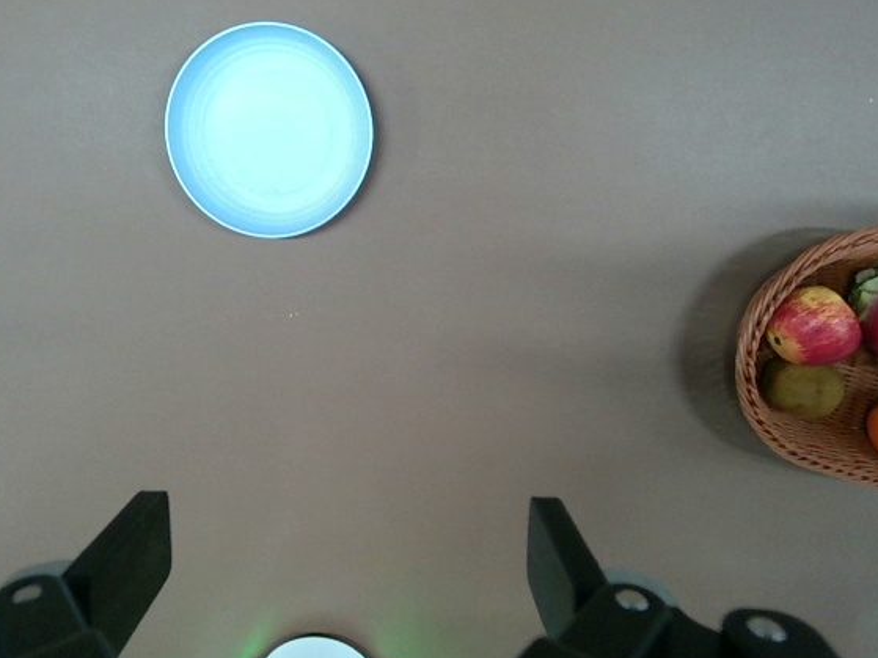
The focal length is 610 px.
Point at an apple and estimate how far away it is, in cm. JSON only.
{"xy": [814, 330], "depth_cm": 54.3}
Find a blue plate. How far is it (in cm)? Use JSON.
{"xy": [269, 118], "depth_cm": 59.2}
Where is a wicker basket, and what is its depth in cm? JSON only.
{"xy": [831, 445], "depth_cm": 61.7}
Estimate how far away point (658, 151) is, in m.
0.595
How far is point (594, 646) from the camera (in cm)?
9.0
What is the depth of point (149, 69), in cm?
59.1
